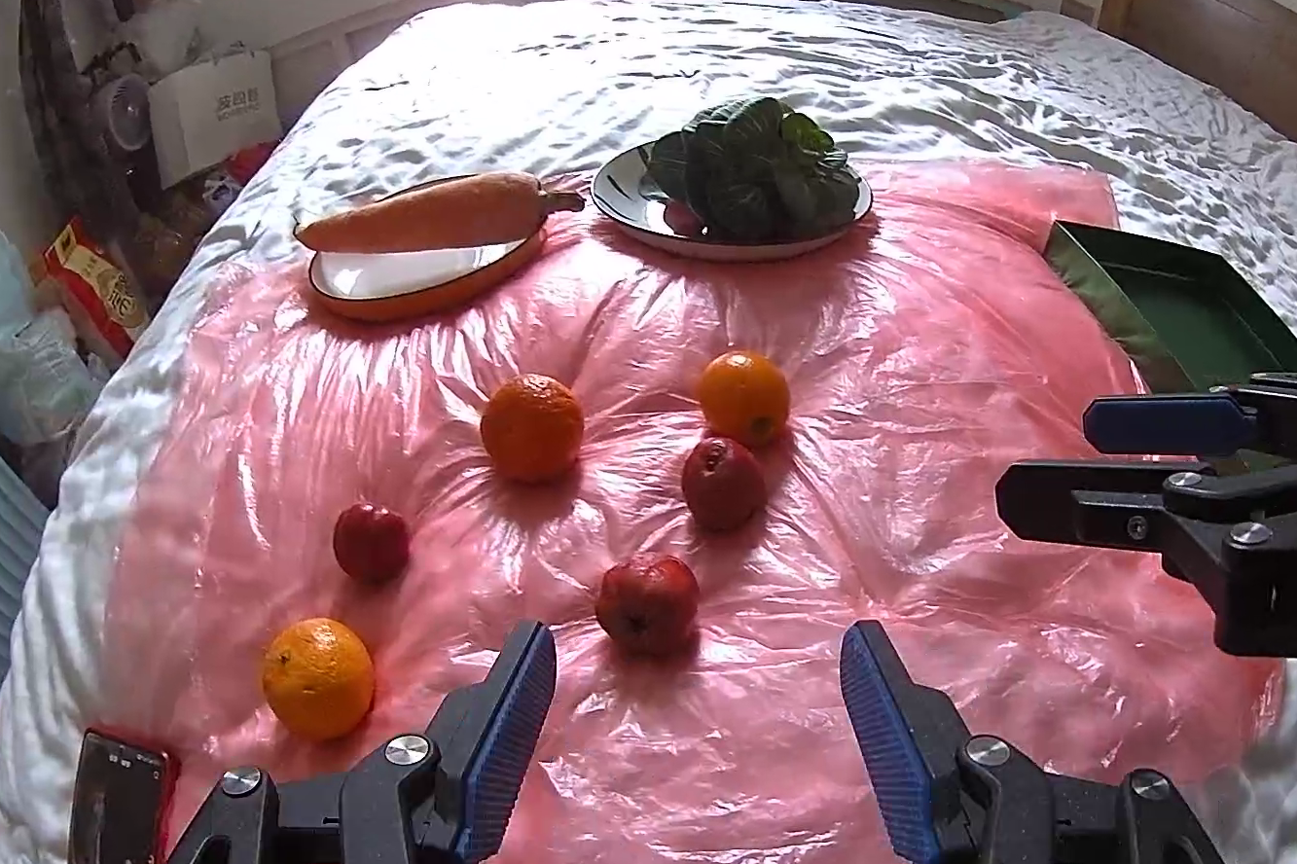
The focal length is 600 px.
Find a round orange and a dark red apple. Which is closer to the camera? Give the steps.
Round orange: at (318, 676), depth: about 16.3 cm
Dark red apple: at (647, 603), depth: about 18.5 cm
Compare the depths: 16.3 < 18.5
Closer to the camera: round orange
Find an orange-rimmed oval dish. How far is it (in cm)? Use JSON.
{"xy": [418, 273], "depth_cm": 34.3}
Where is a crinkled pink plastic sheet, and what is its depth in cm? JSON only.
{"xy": [884, 426], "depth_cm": 24.8}
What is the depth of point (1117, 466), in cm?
9.3
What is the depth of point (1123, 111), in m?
0.739
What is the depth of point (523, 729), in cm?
9.6
